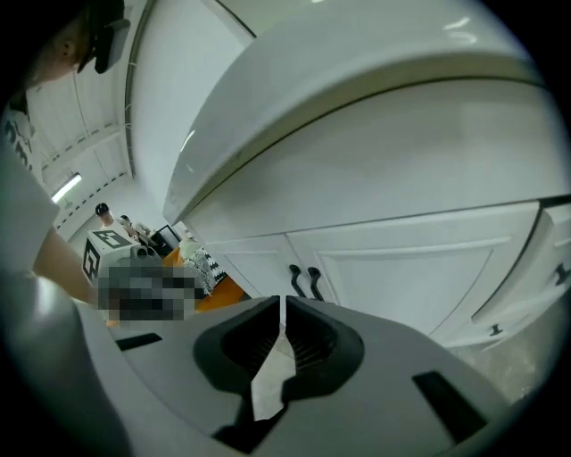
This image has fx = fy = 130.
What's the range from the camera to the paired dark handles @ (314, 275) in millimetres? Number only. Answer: 186
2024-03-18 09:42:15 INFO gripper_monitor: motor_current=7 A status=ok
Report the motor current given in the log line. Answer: The motor current is 7 A.
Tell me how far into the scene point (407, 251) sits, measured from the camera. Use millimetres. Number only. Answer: 102
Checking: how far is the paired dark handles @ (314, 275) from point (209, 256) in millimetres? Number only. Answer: 680
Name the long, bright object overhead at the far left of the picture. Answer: It is a lit ceiling light.
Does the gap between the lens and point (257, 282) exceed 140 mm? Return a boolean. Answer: True
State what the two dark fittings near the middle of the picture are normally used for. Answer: They are handles used for pulling the cabinet doors open.
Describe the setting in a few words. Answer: Indoor room with white cabinets
